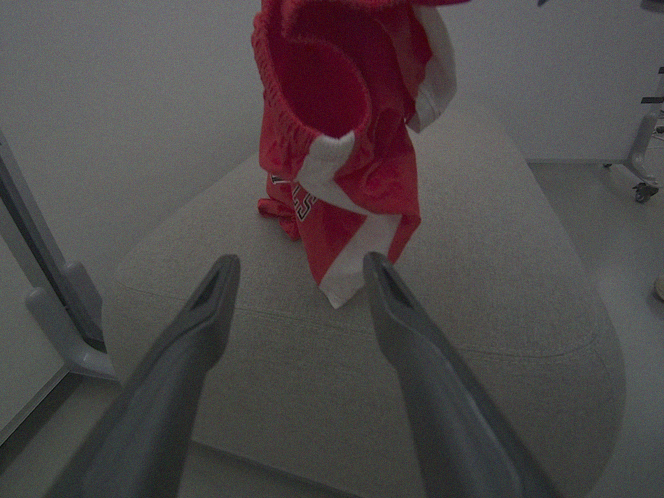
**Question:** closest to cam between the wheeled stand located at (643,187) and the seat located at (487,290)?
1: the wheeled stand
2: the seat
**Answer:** 2

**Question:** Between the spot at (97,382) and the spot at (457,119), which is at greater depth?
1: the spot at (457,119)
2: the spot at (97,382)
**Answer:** 1

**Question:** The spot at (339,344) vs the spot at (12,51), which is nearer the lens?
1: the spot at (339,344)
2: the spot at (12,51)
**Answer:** 1

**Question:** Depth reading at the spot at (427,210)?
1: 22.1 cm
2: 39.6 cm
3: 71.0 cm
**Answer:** 2

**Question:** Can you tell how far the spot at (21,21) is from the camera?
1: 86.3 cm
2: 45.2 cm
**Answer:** 2

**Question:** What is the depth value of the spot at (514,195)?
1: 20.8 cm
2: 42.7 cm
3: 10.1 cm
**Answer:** 2

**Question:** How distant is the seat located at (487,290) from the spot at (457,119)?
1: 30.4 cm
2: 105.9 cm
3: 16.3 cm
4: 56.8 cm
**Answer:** 4

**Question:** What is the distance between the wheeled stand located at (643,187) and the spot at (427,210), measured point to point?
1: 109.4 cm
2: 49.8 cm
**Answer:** 1

